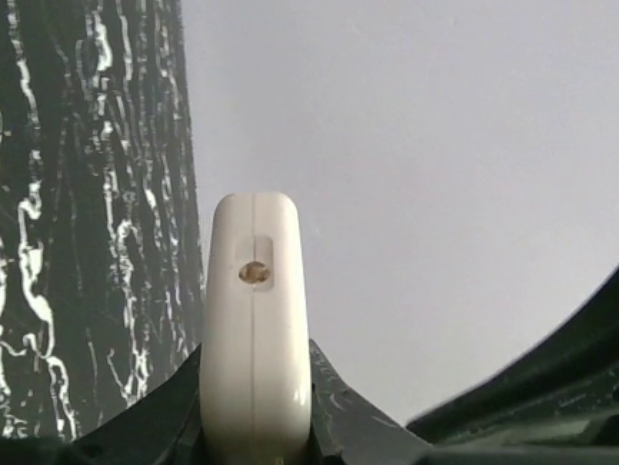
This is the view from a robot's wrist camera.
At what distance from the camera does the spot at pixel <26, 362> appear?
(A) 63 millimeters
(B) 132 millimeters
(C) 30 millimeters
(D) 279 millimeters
(D)
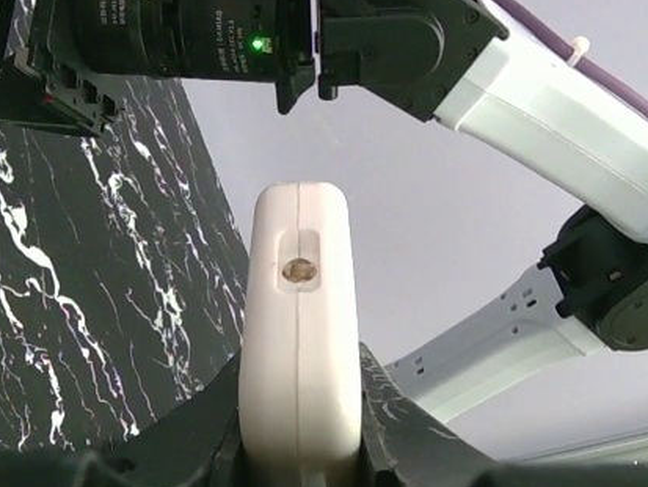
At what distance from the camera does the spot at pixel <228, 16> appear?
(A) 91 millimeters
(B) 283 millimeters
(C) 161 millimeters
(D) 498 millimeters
(B)
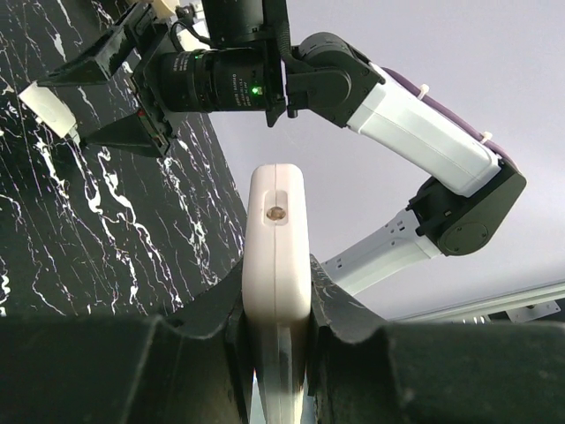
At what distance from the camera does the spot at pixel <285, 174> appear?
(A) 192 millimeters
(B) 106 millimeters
(B)
